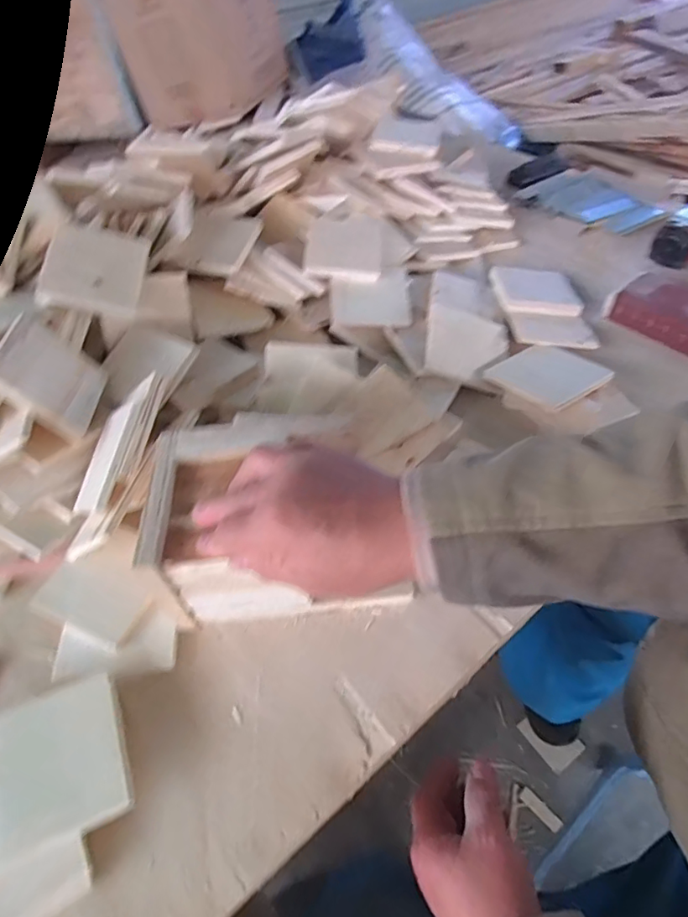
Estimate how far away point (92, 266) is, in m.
0.540
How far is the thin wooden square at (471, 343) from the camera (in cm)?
59.0
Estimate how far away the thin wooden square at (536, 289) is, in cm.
66.7
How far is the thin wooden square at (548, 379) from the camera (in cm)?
55.9
